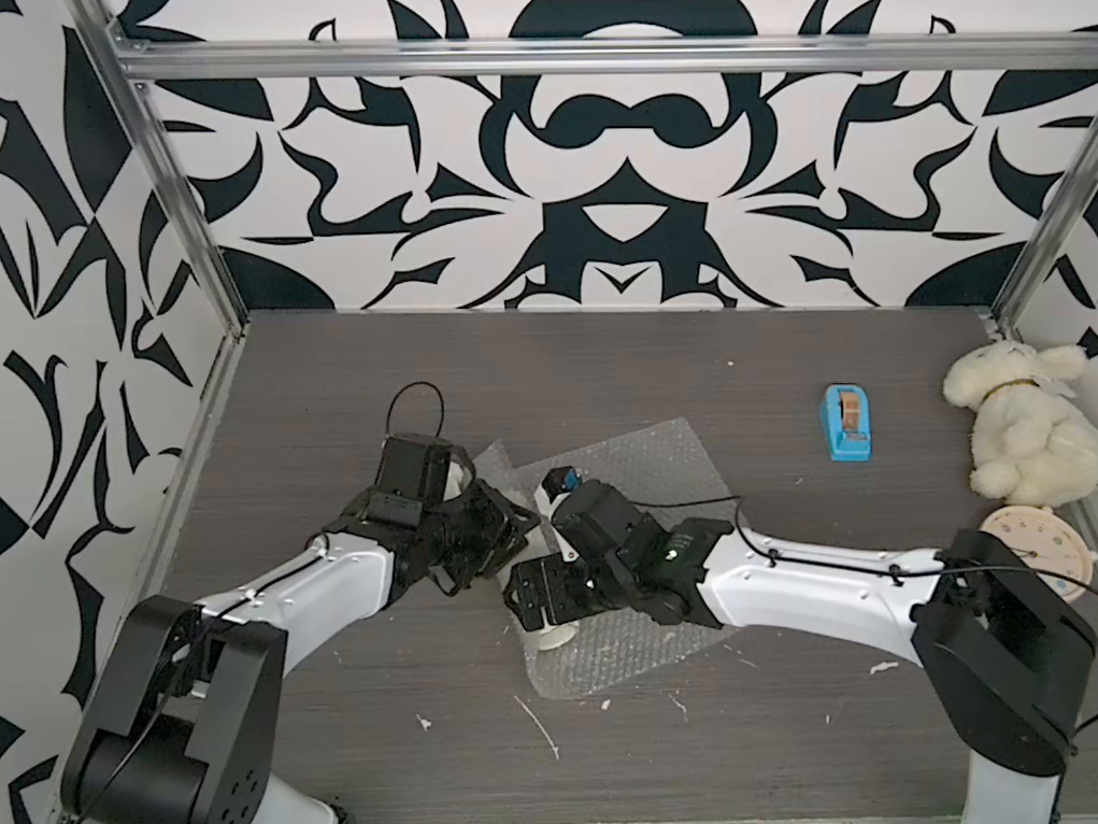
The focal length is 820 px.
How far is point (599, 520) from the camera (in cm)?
67.6
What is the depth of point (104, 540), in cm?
94.2
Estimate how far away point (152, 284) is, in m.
1.06
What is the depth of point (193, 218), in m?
1.11
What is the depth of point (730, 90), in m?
1.01
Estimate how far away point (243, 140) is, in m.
1.04
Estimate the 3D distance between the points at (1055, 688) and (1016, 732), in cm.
4.3
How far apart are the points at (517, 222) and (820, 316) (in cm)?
48.0
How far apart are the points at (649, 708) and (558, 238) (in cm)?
64.3
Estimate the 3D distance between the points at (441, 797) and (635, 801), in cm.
19.5
